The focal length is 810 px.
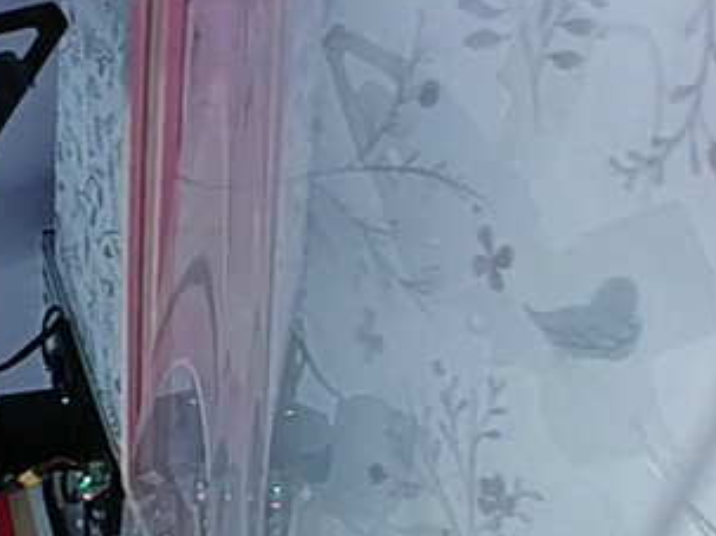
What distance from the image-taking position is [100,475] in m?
0.51

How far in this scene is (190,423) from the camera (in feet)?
1.13

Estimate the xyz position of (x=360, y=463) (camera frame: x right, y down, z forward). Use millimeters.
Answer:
(1, 52, 209)

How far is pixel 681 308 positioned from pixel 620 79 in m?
0.04

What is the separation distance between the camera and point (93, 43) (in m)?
0.46

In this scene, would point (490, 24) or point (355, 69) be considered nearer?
point (490, 24)

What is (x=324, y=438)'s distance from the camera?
0.745 feet

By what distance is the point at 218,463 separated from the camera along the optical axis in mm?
317

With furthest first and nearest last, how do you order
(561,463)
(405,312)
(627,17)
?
(405,312), (561,463), (627,17)

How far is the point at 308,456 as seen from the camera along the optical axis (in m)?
0.24

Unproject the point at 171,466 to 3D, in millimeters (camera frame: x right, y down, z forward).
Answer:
(-91, 98, 382)

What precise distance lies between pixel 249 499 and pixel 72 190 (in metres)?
0.35

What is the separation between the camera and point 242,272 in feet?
0.90

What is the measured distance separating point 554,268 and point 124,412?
374mm

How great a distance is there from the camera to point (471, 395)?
0.17 meters

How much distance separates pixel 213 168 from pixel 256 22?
6.6 cm

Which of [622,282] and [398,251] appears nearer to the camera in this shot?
[622,282]

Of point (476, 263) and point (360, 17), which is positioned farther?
point (360, 17)

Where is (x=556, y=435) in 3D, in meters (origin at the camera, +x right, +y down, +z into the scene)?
(0.037, 0.030, 0.143)

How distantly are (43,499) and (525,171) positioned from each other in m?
0.82

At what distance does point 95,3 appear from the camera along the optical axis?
1.455 feet

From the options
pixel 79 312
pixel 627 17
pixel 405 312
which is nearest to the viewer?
pixel 627 17
